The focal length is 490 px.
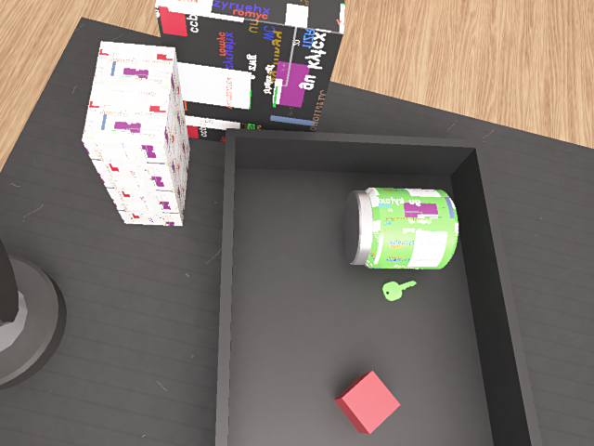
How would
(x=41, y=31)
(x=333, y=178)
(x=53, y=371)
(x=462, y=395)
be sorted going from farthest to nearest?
(x=41, y=31)
(x=333, y=178)
(x=462, y=395)
(x=53, y=371)

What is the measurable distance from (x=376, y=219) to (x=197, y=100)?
0.236 meters

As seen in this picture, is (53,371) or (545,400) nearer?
(53,371)

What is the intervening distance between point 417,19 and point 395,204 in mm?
1711

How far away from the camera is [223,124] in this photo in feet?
1.902

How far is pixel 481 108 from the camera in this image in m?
1.846

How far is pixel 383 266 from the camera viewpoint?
530 mm

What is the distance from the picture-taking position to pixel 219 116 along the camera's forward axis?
566 mm

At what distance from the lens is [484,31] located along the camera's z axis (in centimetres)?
199.9

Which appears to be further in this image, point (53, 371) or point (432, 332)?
point (432, 332)

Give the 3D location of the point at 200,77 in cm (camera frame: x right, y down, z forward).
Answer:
(-9.9, -15.0, 50.5)

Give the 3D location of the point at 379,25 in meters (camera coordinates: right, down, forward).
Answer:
(0.325, -0.781, 1.939)

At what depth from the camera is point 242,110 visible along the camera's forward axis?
0.551m

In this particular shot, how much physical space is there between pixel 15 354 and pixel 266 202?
303 millimetres

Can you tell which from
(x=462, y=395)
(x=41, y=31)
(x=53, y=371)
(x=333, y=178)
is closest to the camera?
(x=53, y=371)

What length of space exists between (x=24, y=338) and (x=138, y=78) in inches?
10.65

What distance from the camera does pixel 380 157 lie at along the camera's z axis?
58.8 cm

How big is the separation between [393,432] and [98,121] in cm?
41.5

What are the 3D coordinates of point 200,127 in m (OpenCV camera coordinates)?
(-0.117, -0.115, 0.591)

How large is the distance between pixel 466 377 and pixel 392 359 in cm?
8.5

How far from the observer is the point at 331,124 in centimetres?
65.0

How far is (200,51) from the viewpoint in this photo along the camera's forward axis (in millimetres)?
469
